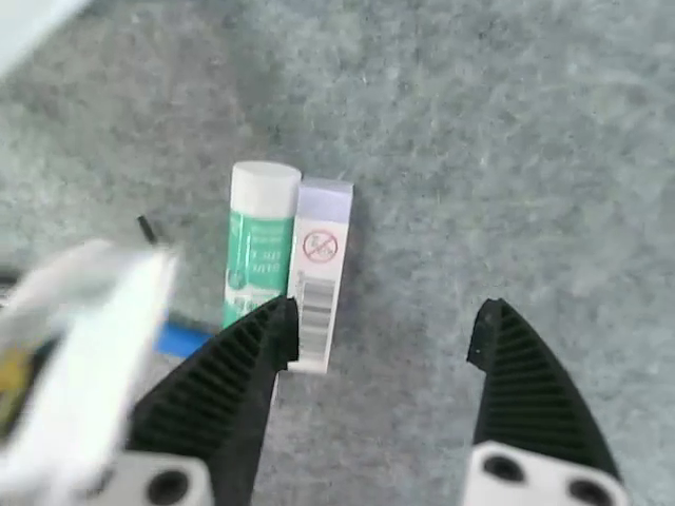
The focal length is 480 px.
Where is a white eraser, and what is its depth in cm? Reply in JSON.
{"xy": [324, 199], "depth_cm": 13.5}
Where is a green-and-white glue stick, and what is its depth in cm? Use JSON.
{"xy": [264, 189], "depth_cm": 13.3}
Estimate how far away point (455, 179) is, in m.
0.14
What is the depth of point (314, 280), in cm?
14.3
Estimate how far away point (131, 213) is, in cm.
15.8
